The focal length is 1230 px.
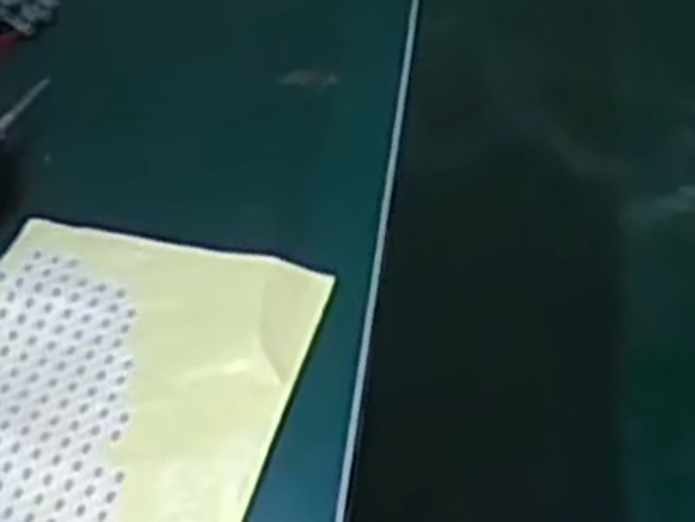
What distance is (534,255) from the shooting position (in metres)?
1.305

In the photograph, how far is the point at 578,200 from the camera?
4.471 ft

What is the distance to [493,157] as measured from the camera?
4.214 ft

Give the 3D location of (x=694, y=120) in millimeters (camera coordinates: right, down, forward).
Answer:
(456, -187, 1674)

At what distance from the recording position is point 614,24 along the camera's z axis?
1.580 metres

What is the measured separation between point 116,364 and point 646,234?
106.6cm

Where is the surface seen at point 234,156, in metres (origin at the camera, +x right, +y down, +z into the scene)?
(-0.065, -0.060, 0.693)

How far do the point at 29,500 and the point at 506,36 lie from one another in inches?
42.38

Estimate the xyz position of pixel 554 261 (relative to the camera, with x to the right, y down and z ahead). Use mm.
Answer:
(215, 0, 1318)

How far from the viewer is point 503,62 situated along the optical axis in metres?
1.340

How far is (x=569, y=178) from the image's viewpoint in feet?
4.488

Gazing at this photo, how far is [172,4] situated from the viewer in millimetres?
581

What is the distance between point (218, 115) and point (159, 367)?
0.897ft

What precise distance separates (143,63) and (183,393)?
0.800 ft

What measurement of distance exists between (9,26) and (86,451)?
0.225 m

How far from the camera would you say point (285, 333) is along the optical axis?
1.377 ft

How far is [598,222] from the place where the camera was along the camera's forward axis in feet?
4.511
